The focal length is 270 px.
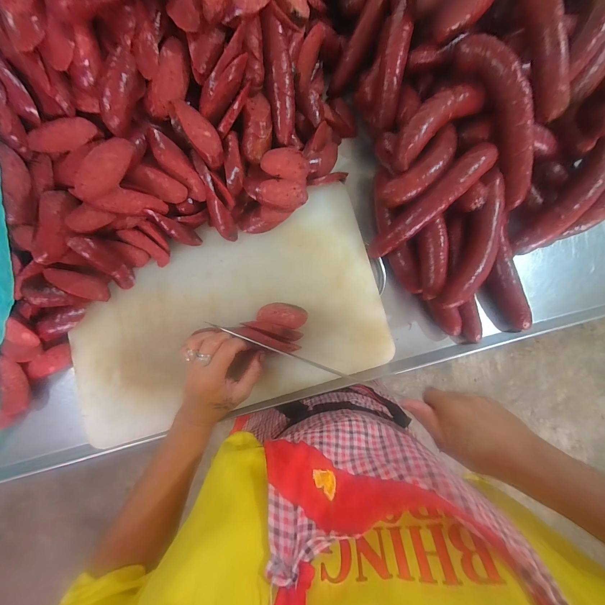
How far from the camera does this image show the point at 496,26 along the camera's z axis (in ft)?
1.325

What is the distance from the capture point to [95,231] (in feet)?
1.111

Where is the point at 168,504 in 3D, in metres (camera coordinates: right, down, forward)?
(-0.150, 0.226, 0.301)

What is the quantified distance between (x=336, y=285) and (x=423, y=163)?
198 mm

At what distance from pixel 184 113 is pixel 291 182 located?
0.151m

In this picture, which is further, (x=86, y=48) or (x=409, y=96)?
(x=409, y=96)

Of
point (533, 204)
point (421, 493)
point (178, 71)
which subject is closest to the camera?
point (421, 493)

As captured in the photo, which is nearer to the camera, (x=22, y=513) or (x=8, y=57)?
(x=8, y=57)

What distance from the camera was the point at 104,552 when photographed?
26.4 cm

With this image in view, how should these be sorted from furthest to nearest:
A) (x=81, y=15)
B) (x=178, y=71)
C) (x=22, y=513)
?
1. (x=22, y=513)
2. (x=178, y=71)
3. (x=81, y=15)

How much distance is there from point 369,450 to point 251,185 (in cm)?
35.6

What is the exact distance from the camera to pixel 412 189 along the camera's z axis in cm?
35.7

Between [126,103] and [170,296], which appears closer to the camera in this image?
[126,103]

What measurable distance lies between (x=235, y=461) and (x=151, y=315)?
23.7cm

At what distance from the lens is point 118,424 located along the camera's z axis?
35.9 centimetres

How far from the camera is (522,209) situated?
447 mm

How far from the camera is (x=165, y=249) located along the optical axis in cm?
37.9

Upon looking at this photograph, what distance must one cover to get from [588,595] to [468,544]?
0.394ft

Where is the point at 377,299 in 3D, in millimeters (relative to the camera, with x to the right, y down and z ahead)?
(113, -4, 404)

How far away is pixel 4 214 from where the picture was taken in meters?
0.297

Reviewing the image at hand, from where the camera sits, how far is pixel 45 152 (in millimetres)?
313

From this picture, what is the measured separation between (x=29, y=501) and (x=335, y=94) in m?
1.713

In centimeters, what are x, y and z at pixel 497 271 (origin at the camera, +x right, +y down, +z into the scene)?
(31.2, -4.9, 43.0)
